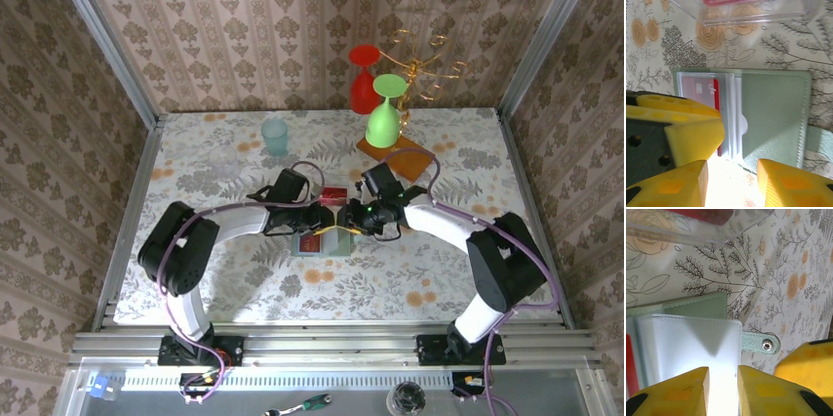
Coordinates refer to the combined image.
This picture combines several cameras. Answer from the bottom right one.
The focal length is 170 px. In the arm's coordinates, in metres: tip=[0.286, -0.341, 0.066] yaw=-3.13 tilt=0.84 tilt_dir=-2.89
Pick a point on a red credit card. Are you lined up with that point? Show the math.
Red credit card: pixel (626, 353)
Spot straight below the gripper: (707, 365)
Offset right in the picture ~ -0.037 m
Offset up in the picture ~ 0.014 m
Picture right, in the arm's axes = (cos(yaw), sin(yaw)) = (cos(-3.13), sin(-3.13)) = (-1.000, -0.012)
Picture up, in the arm's axes = (-sin(yaw), cos(yaw)) = (0.012, -1.000)
Move = offset right * picture right + offset up * picture up = -0.037 * (-1.000, -0.012) + 0.014 * (0.012, -1.000) = (0.037, -0.014) m
Target = tip + move = (0.286, -0.341) + (0.037, -0.014) = (0.323, -0.355) m
Distance to move = sqrt(0.037**2 + (-0.014)**2) = 0.040 m
Lined up (within 0.02 m)? 0.040 >= 0.02, so no
